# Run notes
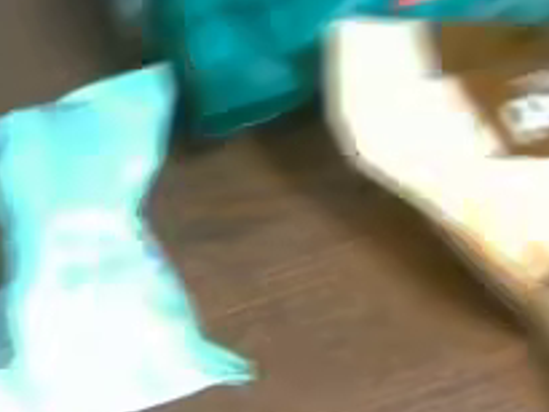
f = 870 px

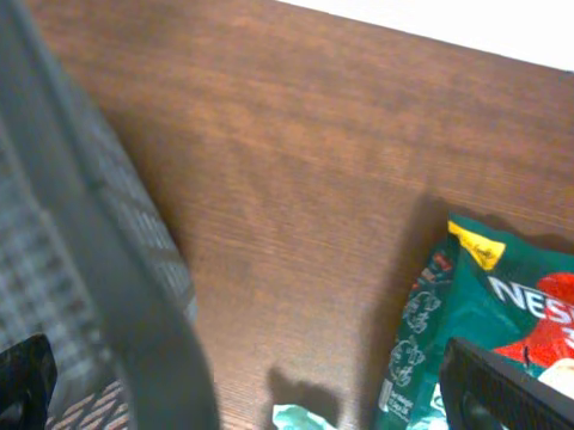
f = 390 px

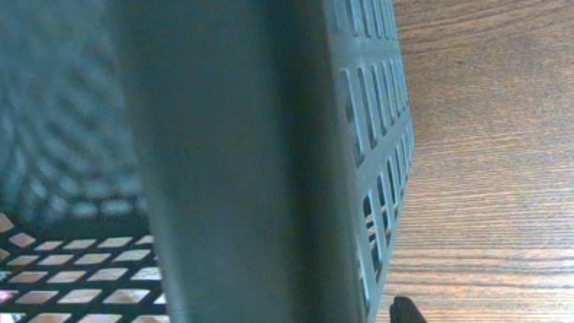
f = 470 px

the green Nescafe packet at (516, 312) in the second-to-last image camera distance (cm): 30.5
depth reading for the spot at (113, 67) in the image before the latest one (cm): 36.8
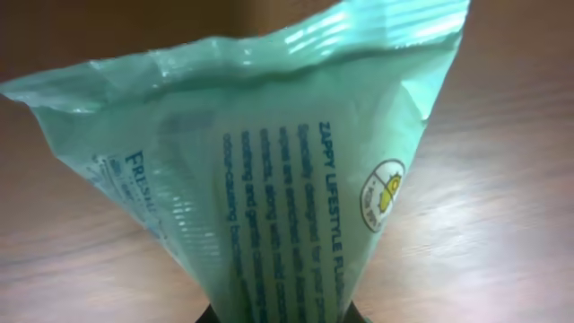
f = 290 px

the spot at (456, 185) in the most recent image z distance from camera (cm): 13.4
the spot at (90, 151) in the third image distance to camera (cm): 38.6
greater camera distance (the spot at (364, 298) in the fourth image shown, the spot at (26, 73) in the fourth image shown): spot at (364, 298) in the fourth image shown
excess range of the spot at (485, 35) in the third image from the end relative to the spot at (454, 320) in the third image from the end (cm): 6.6
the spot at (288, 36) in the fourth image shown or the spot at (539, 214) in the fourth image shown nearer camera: spot at (288, 36) in the fourth image shown
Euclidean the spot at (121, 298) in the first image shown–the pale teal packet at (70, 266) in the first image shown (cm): 1.6
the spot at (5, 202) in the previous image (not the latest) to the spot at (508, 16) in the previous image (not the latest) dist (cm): 41.3
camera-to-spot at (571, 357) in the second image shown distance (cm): 29.3
